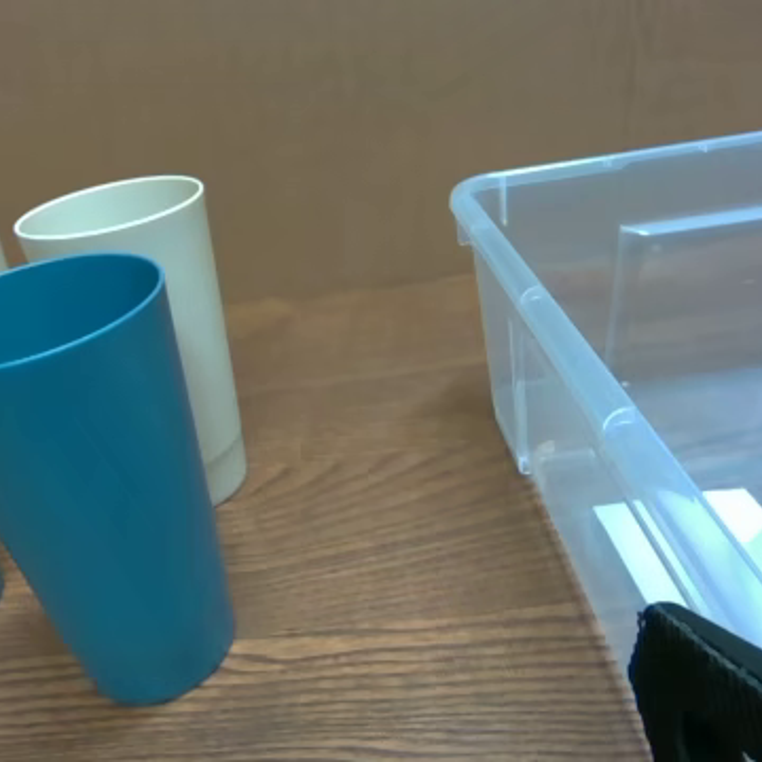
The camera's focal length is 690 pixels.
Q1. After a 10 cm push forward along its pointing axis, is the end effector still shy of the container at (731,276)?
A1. yes

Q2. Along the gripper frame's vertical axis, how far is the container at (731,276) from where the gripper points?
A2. 4.1 cm down

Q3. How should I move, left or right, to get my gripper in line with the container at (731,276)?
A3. right

